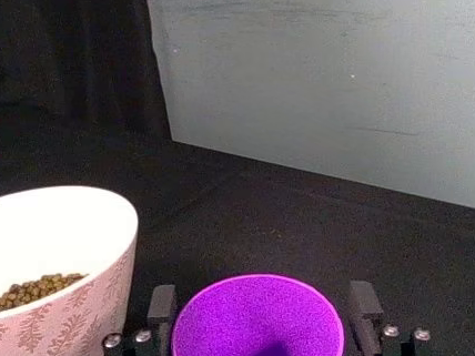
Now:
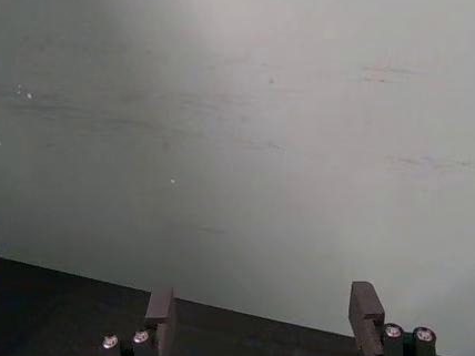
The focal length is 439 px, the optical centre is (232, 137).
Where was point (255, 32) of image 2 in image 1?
out of view
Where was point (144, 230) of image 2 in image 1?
[320, 133]
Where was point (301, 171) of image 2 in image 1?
out of view
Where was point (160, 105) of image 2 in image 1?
out of view
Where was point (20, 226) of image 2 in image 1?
[197, 133]
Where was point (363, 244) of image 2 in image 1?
out of view
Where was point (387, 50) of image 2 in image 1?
out of view
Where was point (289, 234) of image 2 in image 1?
out of view
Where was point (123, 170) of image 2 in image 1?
[297, 66]
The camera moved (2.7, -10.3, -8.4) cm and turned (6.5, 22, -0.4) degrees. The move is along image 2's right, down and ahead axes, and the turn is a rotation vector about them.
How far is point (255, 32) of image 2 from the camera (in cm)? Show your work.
Match in image 1: out of view, so can't triangulate
Depth ≈ 74.8 cm
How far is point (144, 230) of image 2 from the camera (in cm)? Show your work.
Match in image 1: (320, 133)
Lens distortion: small
Without the rotation = (320, 133) rotated by (-6.5, -22, 0.4) degrees = (149, 184)
Shift in y = 184 − 230 = -46 px
Pixels from centre = 184 − 137 = 47 px
Depth = (focal length × move down − pixels from centre × move ahead) ÷ shift = (439 × (-10.3) − 47 × (-8.4)) ÷ (-46) = (-4521.7 − (-394.8)) ÷ (-46) = -4126.9 ÷ (-46) = 89.7 cm
